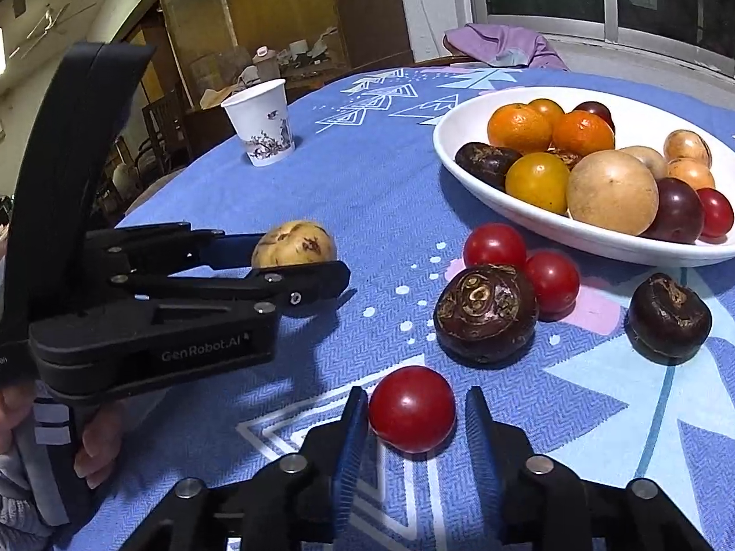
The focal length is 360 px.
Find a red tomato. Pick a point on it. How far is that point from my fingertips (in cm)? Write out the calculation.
Where the fingertips would meet: at (421, 405), depth ≈ 12.9 cm
Red tomato: at (410, 409), depth ≈ 11.0 cm
Ahead = object depth - fingertip depth = 11.0 - 12.9 = -1.9 cm
Right of the fingertips ≈ -0.3 cm
Down from the fingertips ≈ -0.4 cm
Distance = sqrt(ahead^2 + right^2 + down^2) = sqrt((-1.9)^2 + (-0.3)^2 + (-0.4)^2) = 2.0 cm
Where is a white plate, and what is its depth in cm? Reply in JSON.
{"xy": [640, 124], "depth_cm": 25.5}
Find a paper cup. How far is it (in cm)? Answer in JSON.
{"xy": [256, 111], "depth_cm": 29.0}
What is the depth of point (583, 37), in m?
0.961
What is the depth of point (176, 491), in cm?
6.1
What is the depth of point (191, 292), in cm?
10.7
